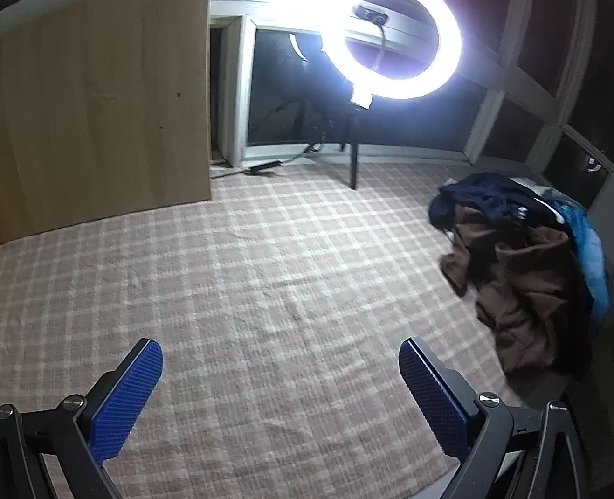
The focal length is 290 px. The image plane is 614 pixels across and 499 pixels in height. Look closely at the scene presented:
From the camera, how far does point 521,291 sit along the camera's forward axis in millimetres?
373

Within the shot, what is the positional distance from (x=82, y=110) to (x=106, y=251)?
25.5 cm

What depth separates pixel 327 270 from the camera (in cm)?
47.0

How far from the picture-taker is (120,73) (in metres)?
0.335

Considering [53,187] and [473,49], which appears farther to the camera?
[473,49]

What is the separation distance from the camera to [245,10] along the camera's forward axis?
39.5cm

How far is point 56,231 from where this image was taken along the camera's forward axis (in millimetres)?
409

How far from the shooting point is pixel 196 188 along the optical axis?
1.699ft

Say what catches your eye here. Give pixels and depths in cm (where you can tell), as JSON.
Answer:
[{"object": "bare checked cloth", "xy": [239, 275], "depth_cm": 43.2}, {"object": "lit ring light", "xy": [393, 38]}, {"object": "brown garment", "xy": [519, 285], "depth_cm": 37.6}, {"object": "large cardboard panel", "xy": [85, 112], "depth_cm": 34.0}, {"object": "dark stand", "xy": [353, 163], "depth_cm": 63.6}]

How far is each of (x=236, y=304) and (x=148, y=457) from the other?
0.244 metres

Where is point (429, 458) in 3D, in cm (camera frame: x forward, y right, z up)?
(27.1, 16.2, -26.3)

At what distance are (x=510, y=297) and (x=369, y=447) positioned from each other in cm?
33.8

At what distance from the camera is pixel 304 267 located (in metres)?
0.465

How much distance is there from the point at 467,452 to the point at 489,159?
1.345 m

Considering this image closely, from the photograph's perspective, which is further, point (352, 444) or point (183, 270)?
point (183, 270)

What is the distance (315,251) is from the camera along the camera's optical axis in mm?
496

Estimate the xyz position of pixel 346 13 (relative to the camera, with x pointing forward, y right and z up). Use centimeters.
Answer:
(42.8, 9.0, 46.7)

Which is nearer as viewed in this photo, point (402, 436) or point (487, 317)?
point (402, 436)
